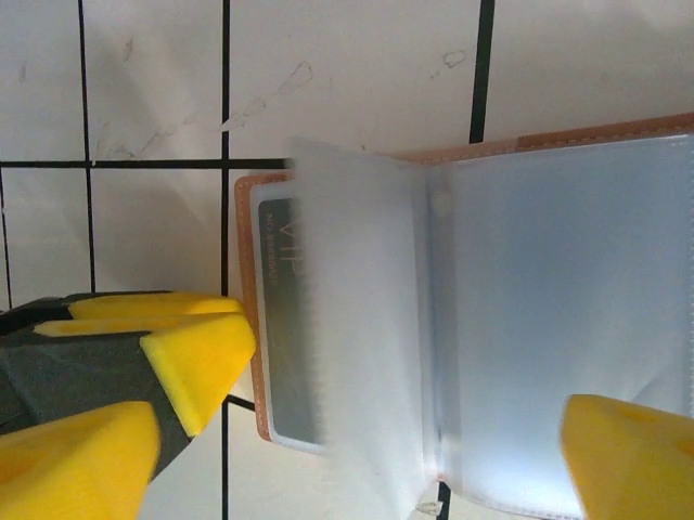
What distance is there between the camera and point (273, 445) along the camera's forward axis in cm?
17.6

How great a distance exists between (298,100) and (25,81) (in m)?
0.20

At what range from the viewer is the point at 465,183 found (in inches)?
4.63

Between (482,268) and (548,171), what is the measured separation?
0.03 metres

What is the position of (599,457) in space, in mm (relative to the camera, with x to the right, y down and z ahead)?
(48, 37, 80)

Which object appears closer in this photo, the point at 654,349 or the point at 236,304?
the point at 654,349

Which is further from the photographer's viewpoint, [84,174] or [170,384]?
[84,174]

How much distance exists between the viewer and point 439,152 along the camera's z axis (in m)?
0.13

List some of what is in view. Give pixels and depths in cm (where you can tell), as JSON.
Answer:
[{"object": "card holder", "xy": [287, 336], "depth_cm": 15.0}, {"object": "clear sleeve page", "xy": [358, 326]}]

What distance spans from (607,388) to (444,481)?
0.06 metres

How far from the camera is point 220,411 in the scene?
0.19 metres

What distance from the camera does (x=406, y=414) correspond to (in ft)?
0.42

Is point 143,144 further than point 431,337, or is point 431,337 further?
point 143,144

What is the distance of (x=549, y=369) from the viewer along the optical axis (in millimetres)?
112

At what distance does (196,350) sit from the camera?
0.13 m

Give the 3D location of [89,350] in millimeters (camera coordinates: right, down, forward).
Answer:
(-69, 23, 113)

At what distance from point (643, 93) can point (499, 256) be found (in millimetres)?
51

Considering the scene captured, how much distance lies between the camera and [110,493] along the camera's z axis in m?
0.08
